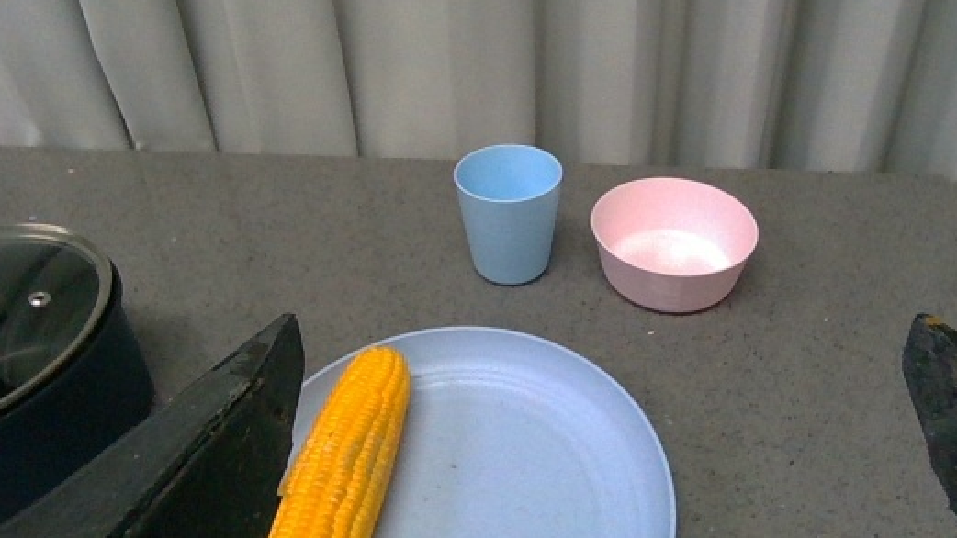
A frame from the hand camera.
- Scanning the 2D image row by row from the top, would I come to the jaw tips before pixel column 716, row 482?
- yes
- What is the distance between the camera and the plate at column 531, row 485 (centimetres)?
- 38.8 cm
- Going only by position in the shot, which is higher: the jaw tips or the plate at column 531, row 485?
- the jaw tips
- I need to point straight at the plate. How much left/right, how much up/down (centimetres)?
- 0.8 cm to the left / 27.1 cm down
